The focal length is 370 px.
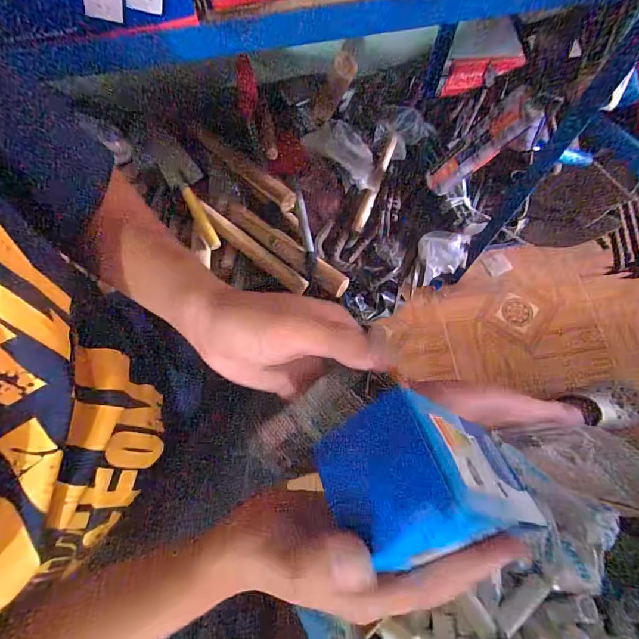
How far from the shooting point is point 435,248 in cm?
79.9

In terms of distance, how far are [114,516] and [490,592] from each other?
1.376 feet

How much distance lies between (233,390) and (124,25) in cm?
33.7

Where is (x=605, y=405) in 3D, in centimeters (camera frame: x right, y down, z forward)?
(65.2, 19.6, 85.3)

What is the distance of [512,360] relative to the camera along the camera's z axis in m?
1.009

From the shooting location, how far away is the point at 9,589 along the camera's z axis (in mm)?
244

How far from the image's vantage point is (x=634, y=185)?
31.89 inches

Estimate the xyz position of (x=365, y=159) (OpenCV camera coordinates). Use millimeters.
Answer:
(97, -339, 795)

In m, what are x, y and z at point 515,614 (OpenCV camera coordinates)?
(0.217, 0.326, 0.415)

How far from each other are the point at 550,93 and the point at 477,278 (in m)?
0.511

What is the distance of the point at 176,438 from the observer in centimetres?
32.7

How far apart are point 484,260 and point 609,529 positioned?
2.370 ft

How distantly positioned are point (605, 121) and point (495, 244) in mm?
295

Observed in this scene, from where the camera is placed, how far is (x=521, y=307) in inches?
40.33

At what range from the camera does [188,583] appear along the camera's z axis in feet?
0.802

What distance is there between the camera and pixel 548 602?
0.432m

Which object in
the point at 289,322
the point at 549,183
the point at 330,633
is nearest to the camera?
the point at 289,322

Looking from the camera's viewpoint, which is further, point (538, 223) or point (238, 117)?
point (538, 223)

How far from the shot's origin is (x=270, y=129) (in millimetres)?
772

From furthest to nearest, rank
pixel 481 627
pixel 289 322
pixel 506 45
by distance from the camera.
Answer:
1. pixel 506 45
2. pixel 481 627
3. pixel 289 322

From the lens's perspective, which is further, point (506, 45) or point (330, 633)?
point (506, 45)

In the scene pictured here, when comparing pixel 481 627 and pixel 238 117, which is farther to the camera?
pixel 238 117

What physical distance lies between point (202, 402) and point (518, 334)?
94.7cm
